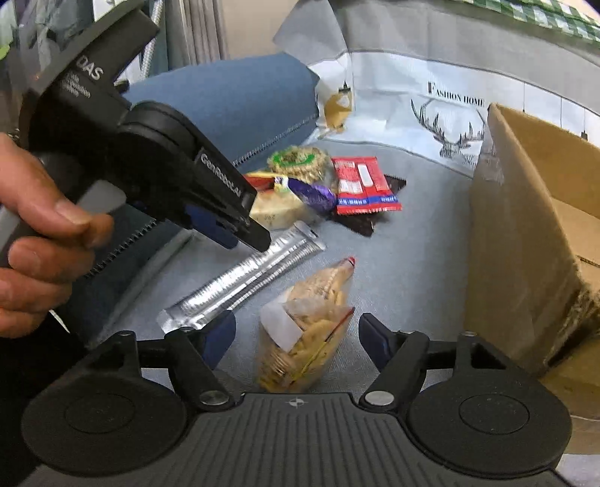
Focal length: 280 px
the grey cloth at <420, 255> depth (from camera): 256 millimetres.
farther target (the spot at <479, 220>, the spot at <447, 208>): The spot at <447, 208>.
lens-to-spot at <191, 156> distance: 119 millimetres.
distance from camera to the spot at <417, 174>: 361 millimetres.
